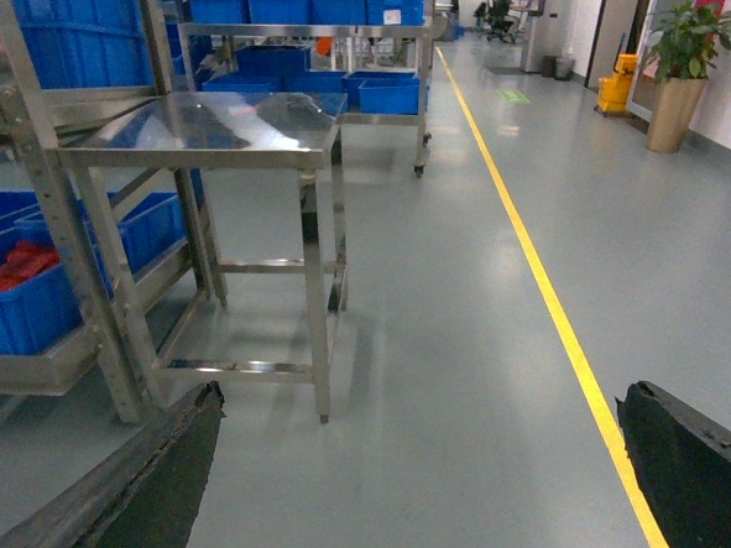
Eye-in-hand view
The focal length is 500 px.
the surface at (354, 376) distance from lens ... 62.2 inches
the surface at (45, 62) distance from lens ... 48.8 inches
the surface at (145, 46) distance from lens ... 59.7 inches
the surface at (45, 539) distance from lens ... 2.4 inches
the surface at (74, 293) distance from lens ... 45.3 inches
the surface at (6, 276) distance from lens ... 52.1 inches
